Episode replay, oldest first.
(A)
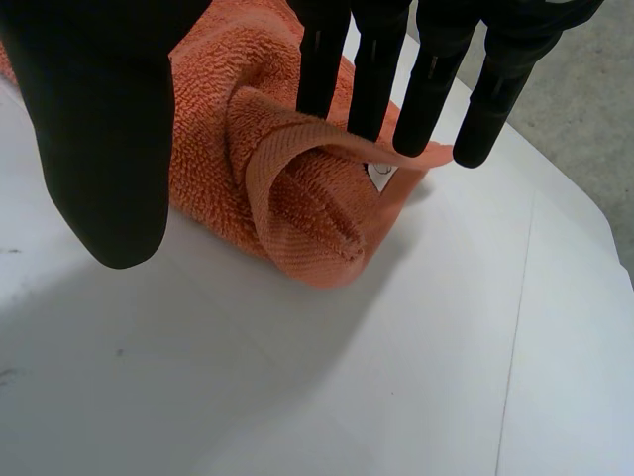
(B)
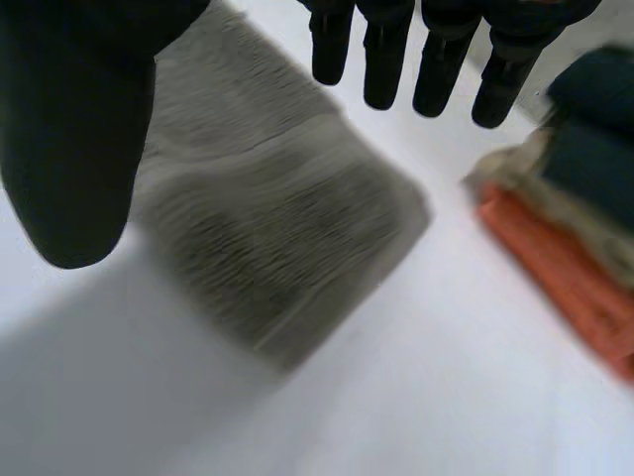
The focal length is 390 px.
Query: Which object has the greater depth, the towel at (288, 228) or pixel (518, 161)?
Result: Looks like pixel (518, 161).
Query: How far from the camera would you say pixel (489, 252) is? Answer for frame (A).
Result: It's about 24.9 cm away.
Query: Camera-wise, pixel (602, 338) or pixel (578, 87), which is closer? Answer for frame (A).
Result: pixel (602, 338)
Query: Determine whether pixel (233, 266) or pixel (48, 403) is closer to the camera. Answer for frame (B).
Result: I'd say pixel (48, 403).
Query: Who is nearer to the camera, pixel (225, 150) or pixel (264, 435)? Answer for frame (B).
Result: I'd say pixel (264, 435).
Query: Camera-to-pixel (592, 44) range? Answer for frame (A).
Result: 46.8 cm, roughly.
